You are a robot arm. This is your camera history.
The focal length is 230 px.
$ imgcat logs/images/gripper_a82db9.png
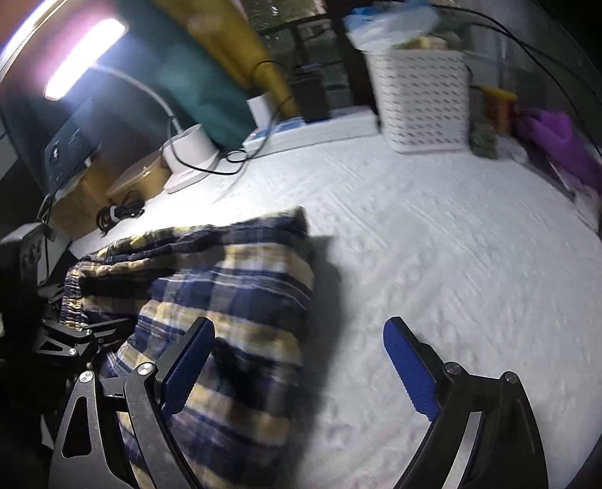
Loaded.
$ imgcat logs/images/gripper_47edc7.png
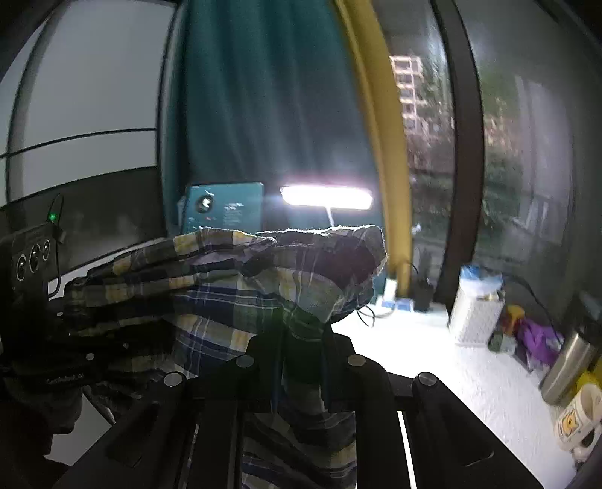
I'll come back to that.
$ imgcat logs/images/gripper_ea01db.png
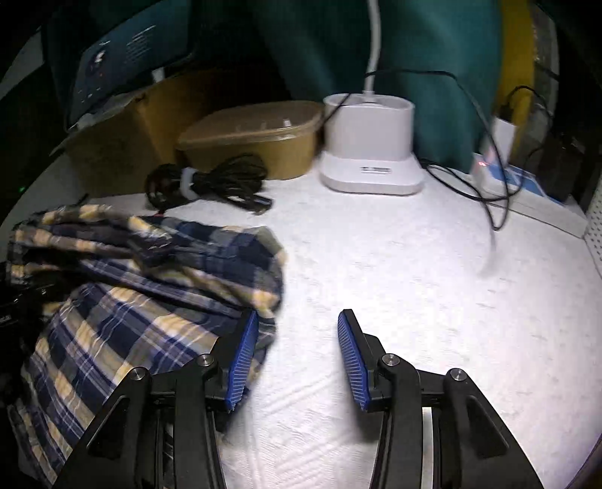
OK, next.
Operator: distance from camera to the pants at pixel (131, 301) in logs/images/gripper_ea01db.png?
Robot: 12 cm
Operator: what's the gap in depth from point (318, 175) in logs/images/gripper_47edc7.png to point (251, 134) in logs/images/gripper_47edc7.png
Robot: 8 cm
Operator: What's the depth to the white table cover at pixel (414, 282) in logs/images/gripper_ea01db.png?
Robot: 12 cm
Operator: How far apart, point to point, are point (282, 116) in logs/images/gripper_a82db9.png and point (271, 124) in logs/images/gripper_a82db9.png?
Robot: 2 cm
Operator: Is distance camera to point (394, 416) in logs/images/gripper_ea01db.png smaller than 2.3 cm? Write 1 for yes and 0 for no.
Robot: 0
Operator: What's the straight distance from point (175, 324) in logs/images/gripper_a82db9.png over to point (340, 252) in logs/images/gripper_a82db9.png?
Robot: 11 cm
